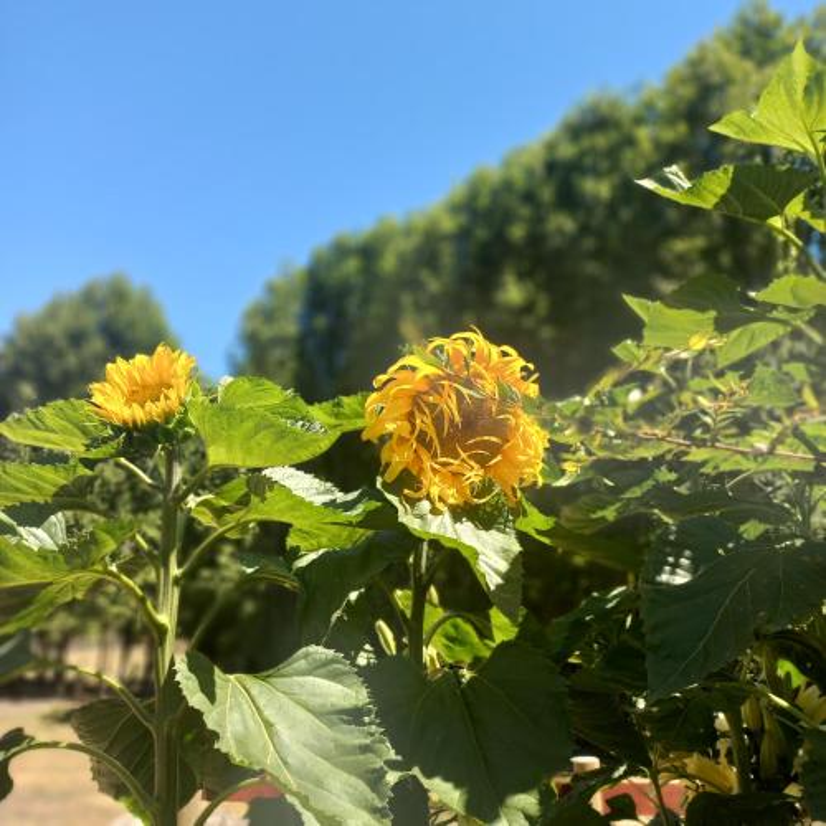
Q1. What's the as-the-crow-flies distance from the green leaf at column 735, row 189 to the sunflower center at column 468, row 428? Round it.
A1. approx 0.4 meters

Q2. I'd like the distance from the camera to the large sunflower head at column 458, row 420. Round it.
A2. Maybe 1.6 meters.

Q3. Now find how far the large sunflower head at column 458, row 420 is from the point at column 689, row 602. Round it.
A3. The distance is about 0.3 meters.

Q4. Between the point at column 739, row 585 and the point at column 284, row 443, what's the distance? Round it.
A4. That's roughly 0.5 meters.

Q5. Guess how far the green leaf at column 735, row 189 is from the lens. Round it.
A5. The green leaf at column 735, row 189 sits about 1.7 meters away.

